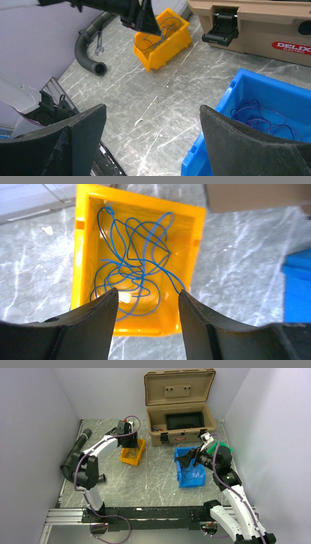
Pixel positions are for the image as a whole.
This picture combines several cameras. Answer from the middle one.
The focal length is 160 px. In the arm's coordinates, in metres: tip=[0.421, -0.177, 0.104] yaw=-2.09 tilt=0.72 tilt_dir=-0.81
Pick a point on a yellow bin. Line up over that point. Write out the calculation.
Yellow bin: at (82, 257)
Spot straight below the gripper: (136, 272)
Gap right in the image ~ -0.057 m
Gap up in the image ~ 0.032 m
Image right, in the arm's axes = (cos(yaw), sin(yaw)) = (cos(-2.09), sin(-2.09)) = (-0.496, -0.868)
Image up, in the arm's axes = (-sin(yaw), cos(yaw)) = (0.868, -0.496)
Move = gap right * image right + gap up * image up = -0.057 * (-0.496, -0.868) + 0.032 * (0.868, -0.496) = (0.056, 0.034) m
New position = tip + move = (0.421, -0.177) + (0.056, 0.034) = (0.477, -0.143) m
Distance to move = sqrt(0.056**2 + 0.034**2) = 0.066 m
Lined up before moving (within 0.02 m)? 0.066 >= 0.02, so no
